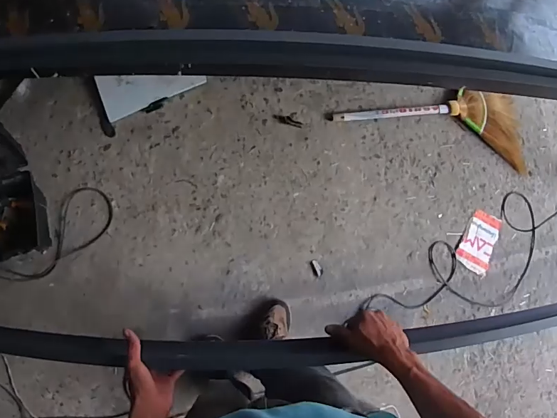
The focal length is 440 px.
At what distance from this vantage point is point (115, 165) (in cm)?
142.3

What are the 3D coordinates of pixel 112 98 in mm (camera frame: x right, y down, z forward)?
(-593, -380, 1434)

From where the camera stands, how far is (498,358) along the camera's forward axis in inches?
55.92

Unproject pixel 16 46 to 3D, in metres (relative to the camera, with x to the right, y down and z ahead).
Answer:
(-0.521, -0.303, 0.703)

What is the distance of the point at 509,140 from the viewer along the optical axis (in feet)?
5.158

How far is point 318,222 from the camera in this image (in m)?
1.460

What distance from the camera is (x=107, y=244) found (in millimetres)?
1371

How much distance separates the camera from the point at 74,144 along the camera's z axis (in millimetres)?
1420

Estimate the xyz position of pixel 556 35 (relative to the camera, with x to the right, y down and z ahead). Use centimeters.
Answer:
(68.4, -40.9, 84.9)

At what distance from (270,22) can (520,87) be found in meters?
0.598

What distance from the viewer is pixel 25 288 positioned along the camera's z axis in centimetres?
128.9

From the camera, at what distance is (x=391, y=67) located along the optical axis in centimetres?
80.9

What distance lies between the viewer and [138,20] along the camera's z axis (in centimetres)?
72.0

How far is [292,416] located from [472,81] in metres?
0.777
